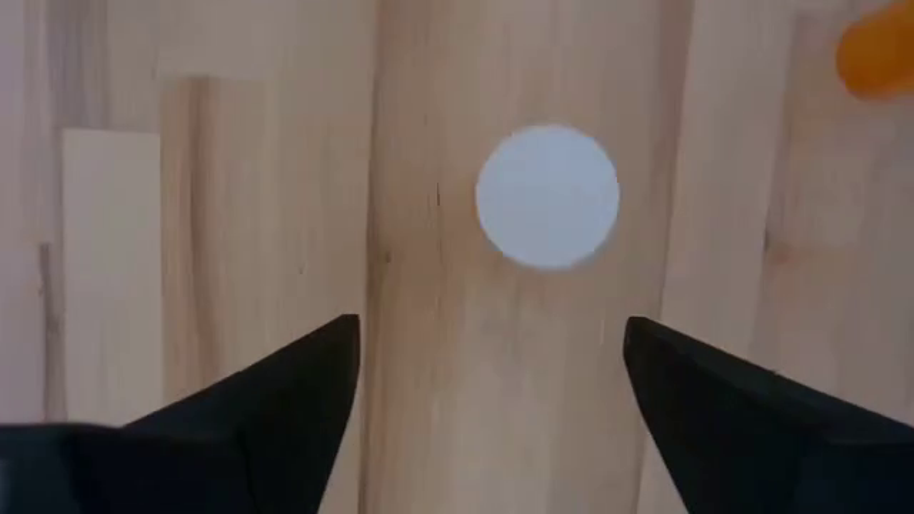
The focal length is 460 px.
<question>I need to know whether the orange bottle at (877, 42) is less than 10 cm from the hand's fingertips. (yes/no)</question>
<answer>No</answer>
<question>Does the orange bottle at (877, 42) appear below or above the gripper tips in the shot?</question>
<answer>Above</answer>
